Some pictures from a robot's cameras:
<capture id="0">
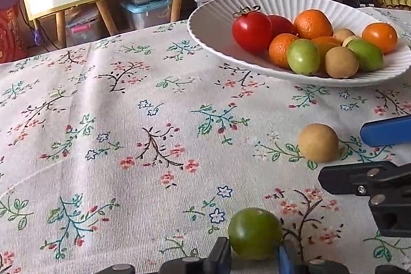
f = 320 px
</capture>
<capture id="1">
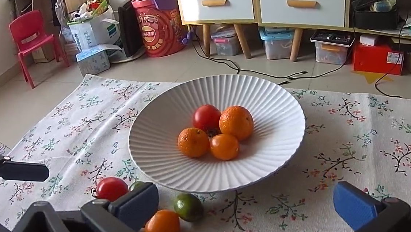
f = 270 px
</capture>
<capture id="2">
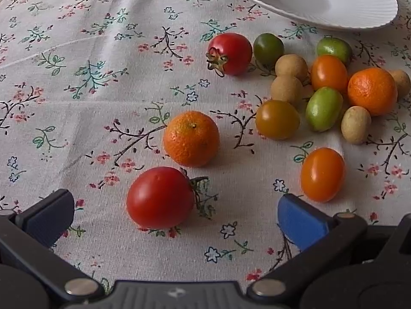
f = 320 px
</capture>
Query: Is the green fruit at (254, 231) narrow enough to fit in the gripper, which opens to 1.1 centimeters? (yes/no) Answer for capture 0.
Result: no
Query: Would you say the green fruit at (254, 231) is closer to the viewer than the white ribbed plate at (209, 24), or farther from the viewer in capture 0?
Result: closer
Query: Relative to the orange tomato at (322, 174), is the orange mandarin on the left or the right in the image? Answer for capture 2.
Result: left
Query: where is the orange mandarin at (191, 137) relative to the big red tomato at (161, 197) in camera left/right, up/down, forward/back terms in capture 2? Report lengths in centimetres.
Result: 2 centimeters right / 3 centimeters up / 3 centimeters forward
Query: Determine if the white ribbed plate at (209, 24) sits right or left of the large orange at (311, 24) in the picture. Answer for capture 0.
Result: left
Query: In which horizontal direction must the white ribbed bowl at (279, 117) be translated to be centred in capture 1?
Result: left
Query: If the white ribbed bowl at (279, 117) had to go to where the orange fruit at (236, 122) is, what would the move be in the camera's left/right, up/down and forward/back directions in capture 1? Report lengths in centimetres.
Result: 5 centimeters left / 1 centimeter down / 2 centimeters back
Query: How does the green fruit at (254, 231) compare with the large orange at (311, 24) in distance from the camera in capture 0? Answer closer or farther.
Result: closer
